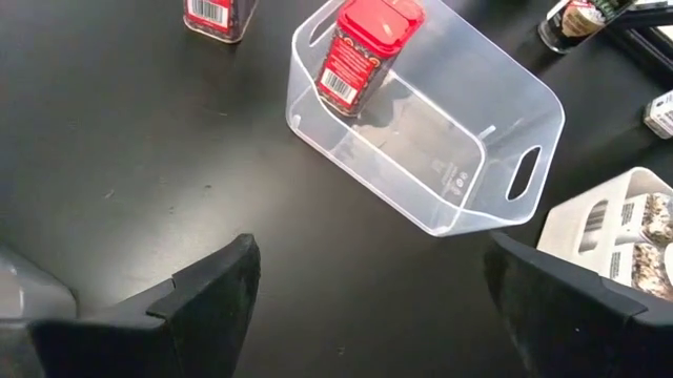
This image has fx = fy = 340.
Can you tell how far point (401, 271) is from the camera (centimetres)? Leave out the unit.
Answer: 27.1
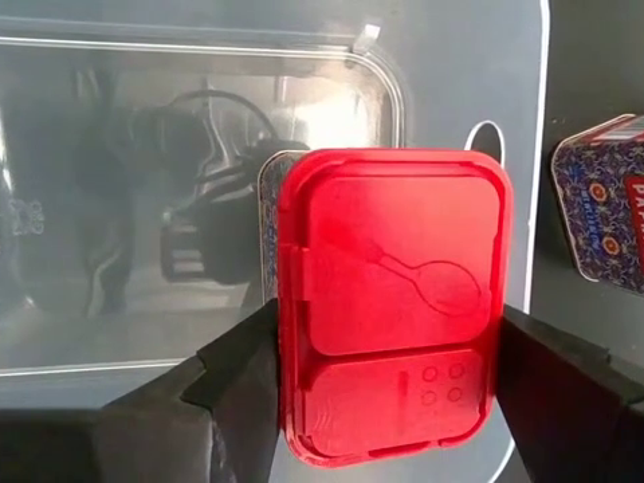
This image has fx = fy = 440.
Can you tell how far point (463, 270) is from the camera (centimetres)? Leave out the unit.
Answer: 8.6
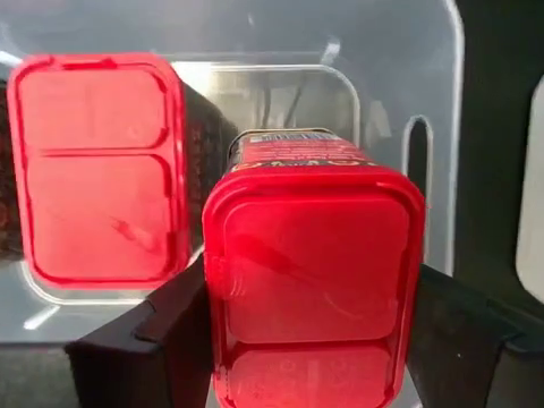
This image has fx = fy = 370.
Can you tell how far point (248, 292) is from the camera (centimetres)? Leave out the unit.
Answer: 8.1
